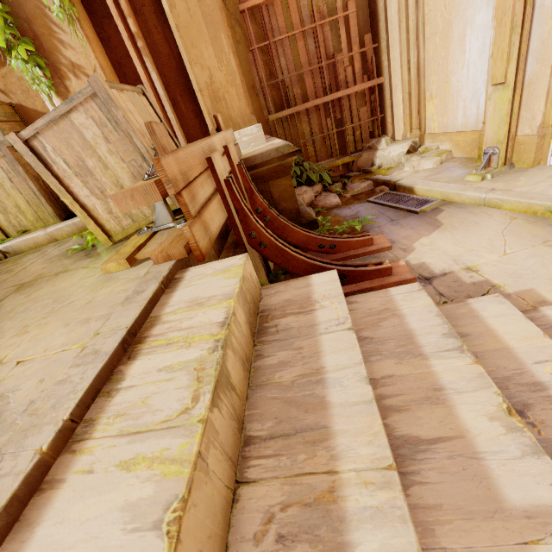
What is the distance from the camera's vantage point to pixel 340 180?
586 cm

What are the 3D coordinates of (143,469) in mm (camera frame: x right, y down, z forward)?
(-334, 488, 695)

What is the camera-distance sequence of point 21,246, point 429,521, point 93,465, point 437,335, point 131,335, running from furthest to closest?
point 21,246
point 437,335
point 131,335
point 429,521
point 93,465

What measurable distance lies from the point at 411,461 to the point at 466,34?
5.68 metres

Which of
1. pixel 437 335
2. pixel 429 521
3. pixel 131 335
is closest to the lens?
pixel 429 521

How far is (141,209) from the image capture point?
7.68 ft

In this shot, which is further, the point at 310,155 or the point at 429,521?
the point at 310,155

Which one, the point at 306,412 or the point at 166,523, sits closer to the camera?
the point at 166,523

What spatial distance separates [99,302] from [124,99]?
5.43ft

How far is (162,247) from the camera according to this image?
1745 millimetres

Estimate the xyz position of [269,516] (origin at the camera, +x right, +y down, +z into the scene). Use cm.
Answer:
(-2, 65, 75)

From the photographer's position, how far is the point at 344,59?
5.04 meters

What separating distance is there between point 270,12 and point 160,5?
2.11 m

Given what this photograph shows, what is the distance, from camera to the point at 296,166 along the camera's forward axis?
5.61 meters

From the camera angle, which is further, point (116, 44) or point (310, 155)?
point (310, 155)

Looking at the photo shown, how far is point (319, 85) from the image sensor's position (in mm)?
5215

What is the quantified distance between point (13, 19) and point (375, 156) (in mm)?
5514

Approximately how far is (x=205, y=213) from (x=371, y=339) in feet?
4.34

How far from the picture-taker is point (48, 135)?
203 centimetres

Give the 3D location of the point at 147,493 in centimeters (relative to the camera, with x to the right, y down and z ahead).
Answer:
(-30, 51, 64)

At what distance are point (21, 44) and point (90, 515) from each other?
4.70 meters

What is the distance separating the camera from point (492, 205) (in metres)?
3.38

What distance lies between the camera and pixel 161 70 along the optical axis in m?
3.73
